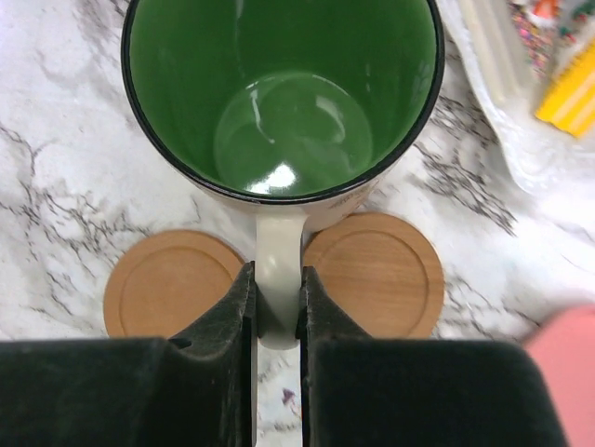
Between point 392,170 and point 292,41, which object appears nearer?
point 292,41

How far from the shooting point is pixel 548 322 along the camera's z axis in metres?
0.222

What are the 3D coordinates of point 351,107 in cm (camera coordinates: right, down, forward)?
(2.5, -5.8, 17.7)

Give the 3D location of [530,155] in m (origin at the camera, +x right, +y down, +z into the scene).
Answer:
(0.137, -0.042, 0.215)

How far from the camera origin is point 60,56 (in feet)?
0.740

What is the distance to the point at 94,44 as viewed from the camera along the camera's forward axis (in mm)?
226

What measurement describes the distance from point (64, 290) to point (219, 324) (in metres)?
0.184

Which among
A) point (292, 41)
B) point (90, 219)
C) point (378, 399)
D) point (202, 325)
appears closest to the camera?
point (378, 399)

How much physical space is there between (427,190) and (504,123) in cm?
5.7

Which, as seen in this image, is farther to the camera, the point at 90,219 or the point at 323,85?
the point at 90,219

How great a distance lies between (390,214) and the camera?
8.83 inches

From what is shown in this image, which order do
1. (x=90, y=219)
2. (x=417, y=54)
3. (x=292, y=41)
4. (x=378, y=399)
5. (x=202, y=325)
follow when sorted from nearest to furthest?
(x=378, y=399)
(x=202, y=325)
(x=417, y=54)
(x=292, y=41)
(x=90, y=219)

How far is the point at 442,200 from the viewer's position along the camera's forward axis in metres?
0.225

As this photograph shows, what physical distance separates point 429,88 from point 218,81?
3.91 inches

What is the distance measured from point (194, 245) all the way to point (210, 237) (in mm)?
10

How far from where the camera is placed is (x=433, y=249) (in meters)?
0.217

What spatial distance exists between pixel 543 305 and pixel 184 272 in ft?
0.722

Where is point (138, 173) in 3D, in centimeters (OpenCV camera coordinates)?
(-10.0, -3.2, 22.3)

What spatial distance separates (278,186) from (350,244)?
63 millimetres

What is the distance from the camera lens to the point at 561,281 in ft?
0.734

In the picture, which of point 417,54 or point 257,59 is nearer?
point 417,54

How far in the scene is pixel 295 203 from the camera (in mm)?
109

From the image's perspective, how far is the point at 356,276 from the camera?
21.7 centimetres
